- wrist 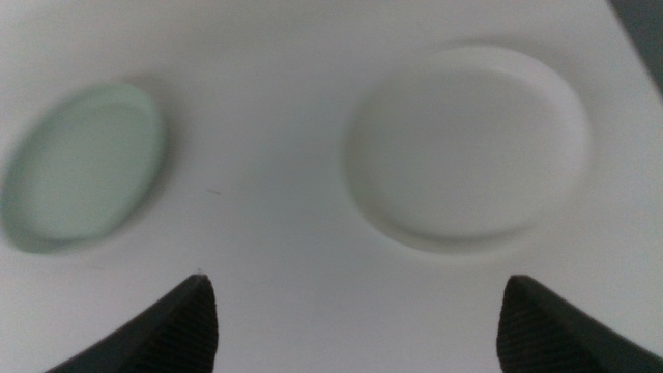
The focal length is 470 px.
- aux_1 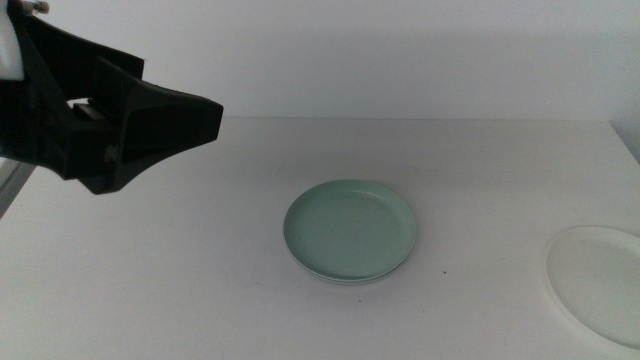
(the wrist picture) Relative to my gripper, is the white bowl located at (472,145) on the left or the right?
Right
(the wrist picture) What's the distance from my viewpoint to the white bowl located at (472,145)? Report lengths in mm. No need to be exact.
About 374 mm
